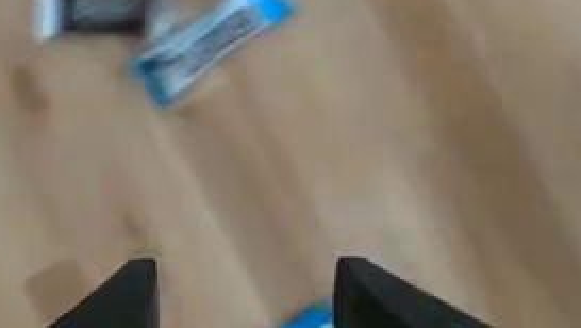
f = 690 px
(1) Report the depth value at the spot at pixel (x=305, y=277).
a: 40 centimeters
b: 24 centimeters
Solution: a
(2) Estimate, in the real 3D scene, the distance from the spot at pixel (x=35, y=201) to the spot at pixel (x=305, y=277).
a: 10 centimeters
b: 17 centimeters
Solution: b
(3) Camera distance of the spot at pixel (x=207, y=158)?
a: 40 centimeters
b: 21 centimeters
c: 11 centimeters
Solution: a
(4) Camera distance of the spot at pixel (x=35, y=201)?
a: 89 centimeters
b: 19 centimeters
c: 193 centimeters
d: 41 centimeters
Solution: d
